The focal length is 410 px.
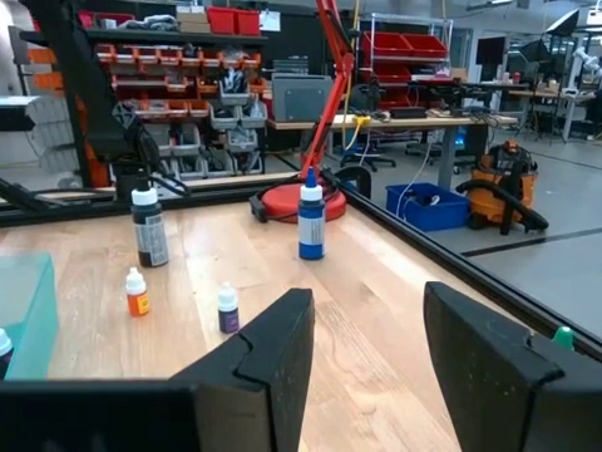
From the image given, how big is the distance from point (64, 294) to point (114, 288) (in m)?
0.051

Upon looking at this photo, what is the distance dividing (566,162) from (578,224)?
2.154m

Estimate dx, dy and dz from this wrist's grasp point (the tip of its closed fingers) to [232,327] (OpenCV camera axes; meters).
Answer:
(-0.083, 0.077, 0.284)

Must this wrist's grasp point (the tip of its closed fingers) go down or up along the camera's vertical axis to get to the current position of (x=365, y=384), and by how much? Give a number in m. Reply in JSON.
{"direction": "down", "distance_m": 0.109}

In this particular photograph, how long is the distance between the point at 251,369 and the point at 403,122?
2579 millimetres

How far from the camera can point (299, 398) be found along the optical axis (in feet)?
0.271

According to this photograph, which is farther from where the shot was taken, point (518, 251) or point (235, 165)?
point (518, 251)

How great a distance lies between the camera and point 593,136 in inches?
193.92

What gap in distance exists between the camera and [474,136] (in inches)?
121.78

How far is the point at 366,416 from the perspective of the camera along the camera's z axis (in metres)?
0.295

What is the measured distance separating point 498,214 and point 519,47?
258.6 cm

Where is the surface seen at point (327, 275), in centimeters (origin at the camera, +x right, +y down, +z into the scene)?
(3.4, 6.0, 49.2)

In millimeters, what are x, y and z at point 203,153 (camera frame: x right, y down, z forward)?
(-557, -418, 2398)

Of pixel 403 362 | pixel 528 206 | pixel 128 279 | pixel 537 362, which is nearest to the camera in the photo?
pixel 537 362

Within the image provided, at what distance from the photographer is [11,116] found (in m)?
3.083

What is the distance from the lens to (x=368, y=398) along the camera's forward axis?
1.019ft

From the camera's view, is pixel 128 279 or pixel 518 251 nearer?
pixel 128 279

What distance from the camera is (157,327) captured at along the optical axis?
15.84 inches

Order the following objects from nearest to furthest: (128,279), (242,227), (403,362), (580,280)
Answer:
(403,362)
(128,279)
(242,227)
(580,280)

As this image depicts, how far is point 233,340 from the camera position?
0.235 feet

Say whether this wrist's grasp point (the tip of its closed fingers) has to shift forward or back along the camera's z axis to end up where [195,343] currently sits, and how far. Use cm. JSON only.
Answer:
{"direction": "forward", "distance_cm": 27.0}

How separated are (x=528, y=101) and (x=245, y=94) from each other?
13.242 ft

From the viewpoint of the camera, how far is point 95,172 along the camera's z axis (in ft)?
8.289

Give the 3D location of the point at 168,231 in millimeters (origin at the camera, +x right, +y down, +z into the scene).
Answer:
(-200, 9, 634)

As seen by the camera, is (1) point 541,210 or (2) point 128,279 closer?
(2) point 128,279

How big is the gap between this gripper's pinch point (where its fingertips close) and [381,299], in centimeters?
34.6

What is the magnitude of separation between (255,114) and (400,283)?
200.1 centimetres
